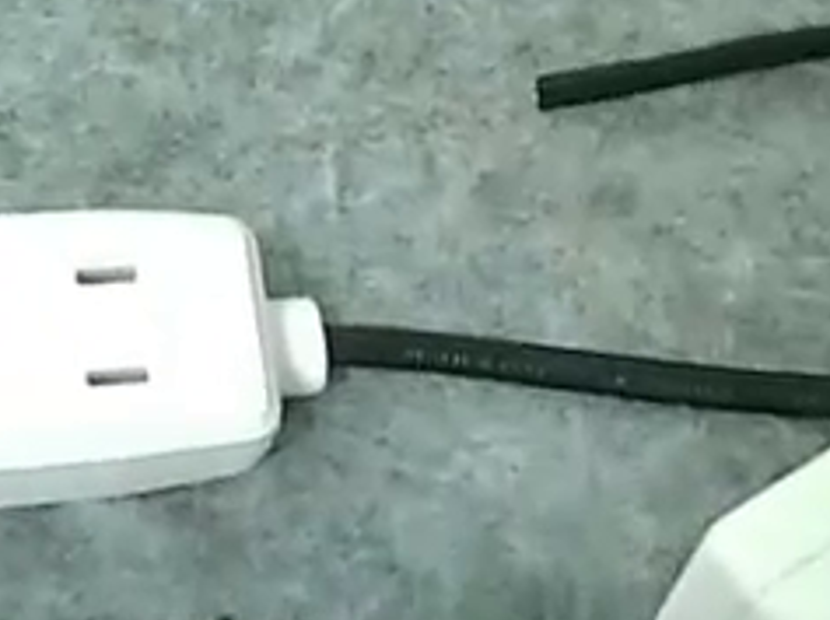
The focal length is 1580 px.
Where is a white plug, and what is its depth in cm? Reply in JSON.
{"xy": [8, 355], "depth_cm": 17.2}
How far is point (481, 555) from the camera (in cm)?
18.8
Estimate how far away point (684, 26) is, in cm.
21.5
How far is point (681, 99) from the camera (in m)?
0.211
